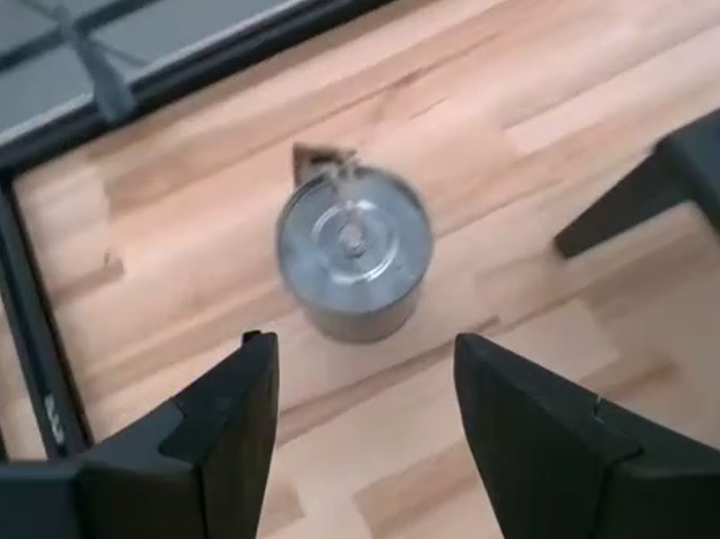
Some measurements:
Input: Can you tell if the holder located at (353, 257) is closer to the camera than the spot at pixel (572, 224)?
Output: Yep
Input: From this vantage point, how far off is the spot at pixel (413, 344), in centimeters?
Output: Measured from the camera, the spot at pixel (413, 344) is 32.6 cm away.
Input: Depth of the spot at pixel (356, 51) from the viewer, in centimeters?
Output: The camera is separated from the spot at pixel (356, 51) by 38.7 cm.
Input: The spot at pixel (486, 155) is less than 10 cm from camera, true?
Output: Nope
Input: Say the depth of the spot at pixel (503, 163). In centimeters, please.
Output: Along the camera's viewing axis, the spot at pixel (503, 163) is 35.8 cm out.
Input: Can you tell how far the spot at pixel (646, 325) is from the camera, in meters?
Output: From the viewpoint of this photo, the spot at pixel (646, 325) is 0.325 m away.
